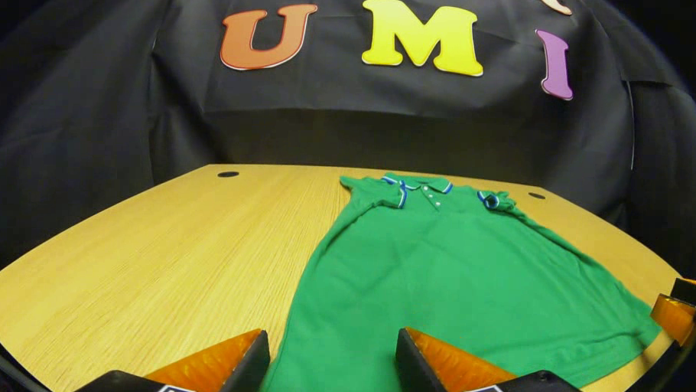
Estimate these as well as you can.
Input: please estimate depth for the wooden table at (166, 248)
[cm] No need to be exact.
Output: around 22cm
Input: how far is the wooden table at (166, 248) from the green polo shirt at (449, 279) in real life
[cm] No need to be exact.
Output: around 31cm
Input: At what distance from the camera does the green polo shirt at (449, 279) appear? [cm] No need to be exact.
Output: around 21cm
Input: Which is at a greater distance from the camera, pixel (313, 326) or pixel (460, 81)?
Output: pixel (460, 81)
Input: What is the depth value of pixel (265, 361)? [cm] No need to be exact.
Output: around 10cm
